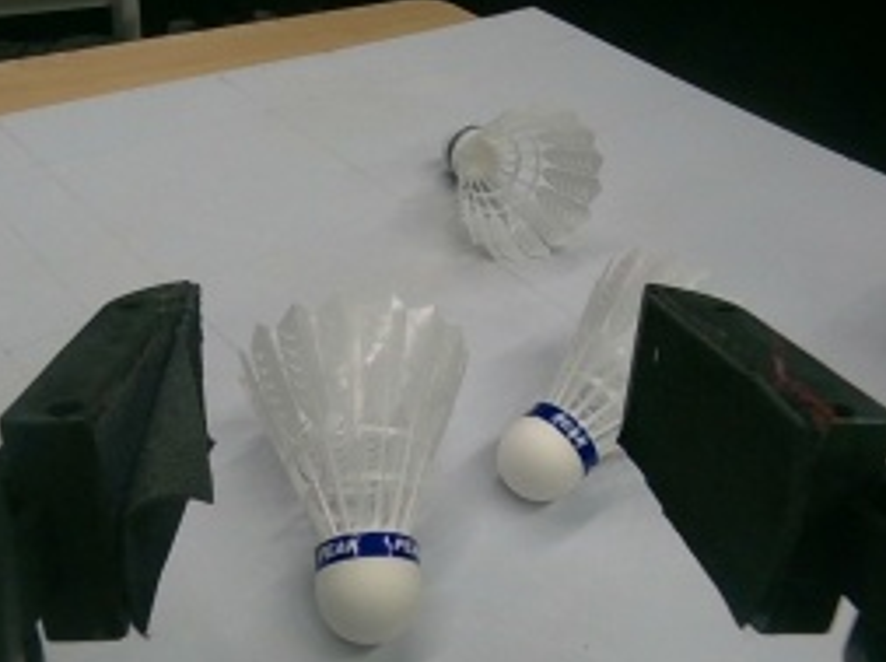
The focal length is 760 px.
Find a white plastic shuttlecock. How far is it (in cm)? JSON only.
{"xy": [523, 159], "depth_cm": 32.5}
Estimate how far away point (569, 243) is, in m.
0.34
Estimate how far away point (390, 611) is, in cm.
17.4
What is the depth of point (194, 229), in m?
0.30
